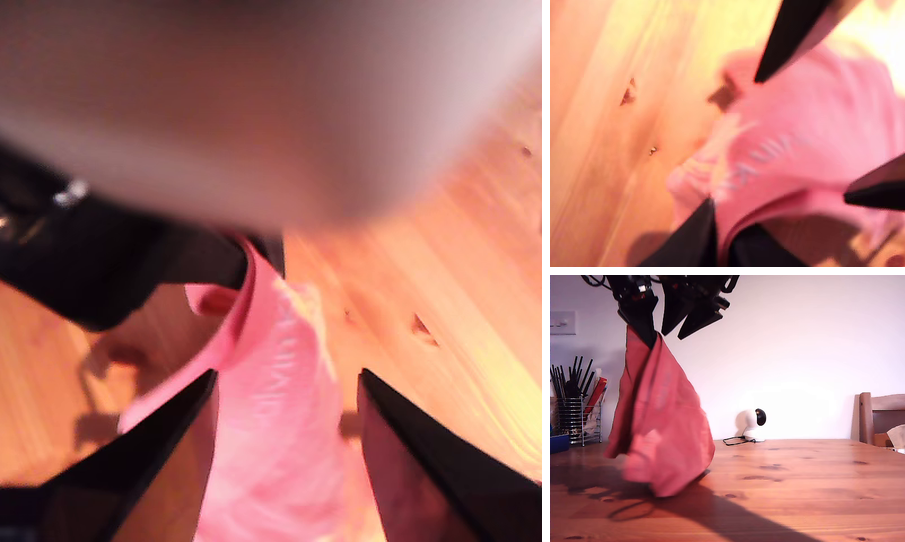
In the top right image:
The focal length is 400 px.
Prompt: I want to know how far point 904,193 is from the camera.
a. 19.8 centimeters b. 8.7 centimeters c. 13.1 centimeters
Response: b

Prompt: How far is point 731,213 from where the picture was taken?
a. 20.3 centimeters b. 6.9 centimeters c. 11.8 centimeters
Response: c

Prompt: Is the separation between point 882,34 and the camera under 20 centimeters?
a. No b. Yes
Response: a

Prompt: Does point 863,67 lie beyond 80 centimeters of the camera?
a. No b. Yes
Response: a

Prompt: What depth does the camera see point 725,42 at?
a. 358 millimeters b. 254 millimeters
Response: a

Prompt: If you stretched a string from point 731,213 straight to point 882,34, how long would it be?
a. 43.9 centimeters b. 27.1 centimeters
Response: b

